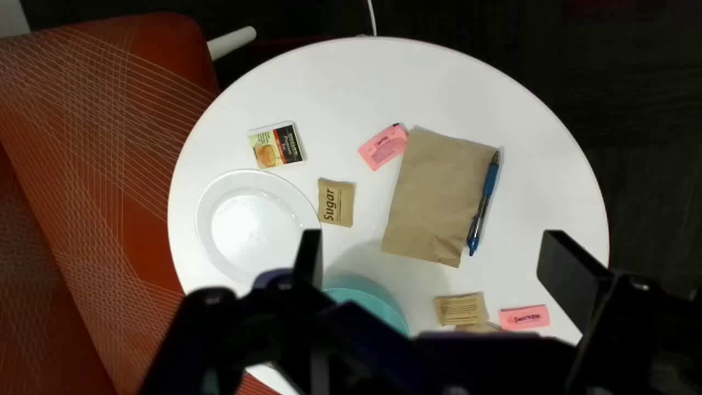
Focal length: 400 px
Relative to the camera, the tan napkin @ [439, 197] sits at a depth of 491 millimetres.
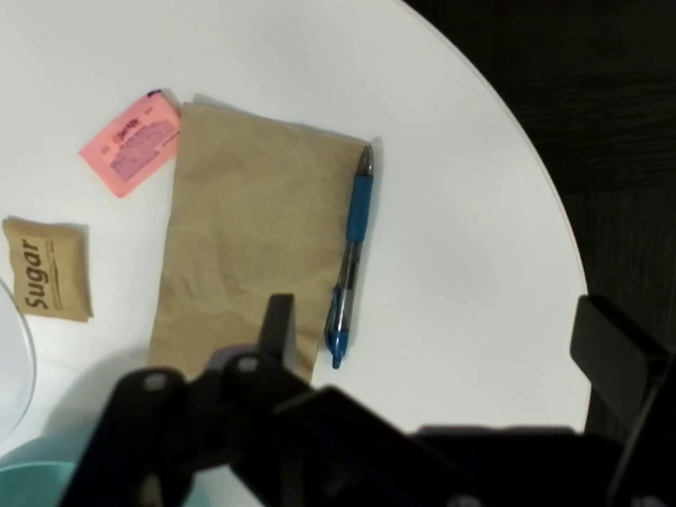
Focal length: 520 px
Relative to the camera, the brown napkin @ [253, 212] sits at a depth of 294 millimetres.
